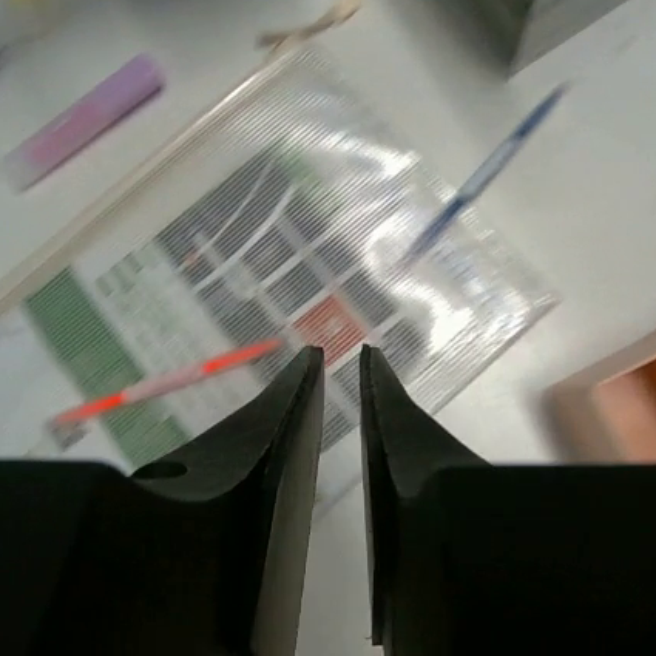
Which way, left or right, should the view swing so the shot moves off the blue pen at (496, 162) and onto the thin orange-red pen at (162, 385)?
=> left
If the blue pen at (496, 162) were exchanged with the thin orange-red pen at (162, 385), would the blue pen at (496, 162) have to travel rightward in the camera's view?
=> no
